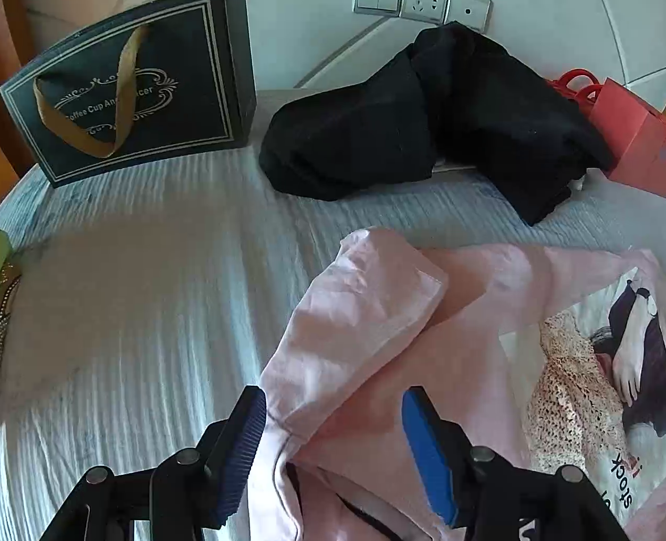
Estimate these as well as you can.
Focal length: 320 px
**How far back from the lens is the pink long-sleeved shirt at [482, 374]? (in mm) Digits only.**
172

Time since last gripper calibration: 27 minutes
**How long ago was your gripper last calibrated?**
27 minutes ago

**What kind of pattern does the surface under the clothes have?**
It has thin stripes or ribbed lines running along it.

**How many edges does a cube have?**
A cube has twelve edges.

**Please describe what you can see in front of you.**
A pink garment with a printed front lies on a pale striped cloth surface, with a crumpled black cloth, a dark bag with a ribbon handle and a red bag behind it.

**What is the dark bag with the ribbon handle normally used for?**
Carrying gifts or purchases

